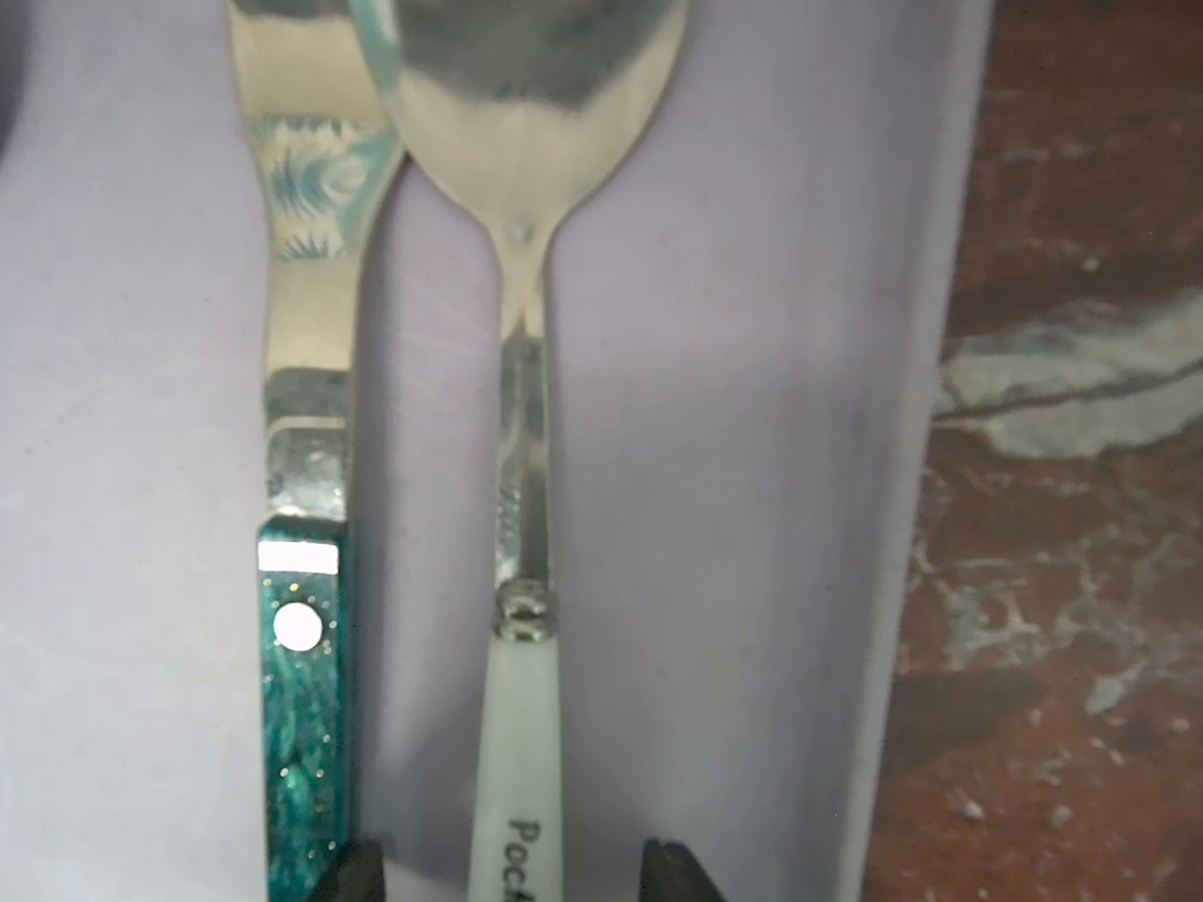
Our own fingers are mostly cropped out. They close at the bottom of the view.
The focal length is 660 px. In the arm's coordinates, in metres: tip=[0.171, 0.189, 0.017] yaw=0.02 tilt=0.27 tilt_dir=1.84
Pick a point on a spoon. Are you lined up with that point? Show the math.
Spoon: pixel (523, 498)
Spot straight below the gripper: (511, 876)
Offset right in the image ≈ 0.001 m
Offset up in the image ≈ 0.051 m
Image right, in the arm's axes = (cos(yaw), sin(yaw)) = (cos(0.02), sin(0.02)) = (1.000, 0.020)
Image up, in the arm's axes = (-sin(yaw), cos(yaw)) = (-0.020, 1.000)
Move = offset right · image right + offset up · image up = 0.001 · (1.000, 0.020) + 0.051 · (-0.020, 1.000) = (0.000, 0.051) m
Goal = tip + move = (0.171, 0.189) + (0.000, 0.051) = (0.171, 0.240) m
Distance to move = √(0.000² + 0.051²) = 0.051 m
Lined up (within 0.02 m)? 0.051 ≥ 0.02, so no
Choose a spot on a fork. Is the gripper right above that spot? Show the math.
Fork: pixel (307, 386)
Spot straight below the gripper: (511, 876)
Offset right in the image ≈ -0.028 m
Offset up in the image ≈ 0.066 m
Image right, in the arm's axes = (cos(yaw), sin(yaw)) = (cos(0.02), sin(0.02)) = (1.000, 0.020)
Image up, in the arm's axes = (-sin(yaw), cos(yaw)) = (-0.020, 1.000)
Move = offset right · image right + offset up · image up = -0.028 · (1.000, 0.020) + 0.066 · (-0.020, 1.000) = (-0.029, 0.065) m
Goal = tip + move = (0.171, 0.189) + (-0.029, 0.065) = (0.142, 0.254) m
Distance to move = √((-0.029)² + 0.065²) = 0.071 m
Lined up (within 0.02 m)? 0.071 ≥ 0.02, so no
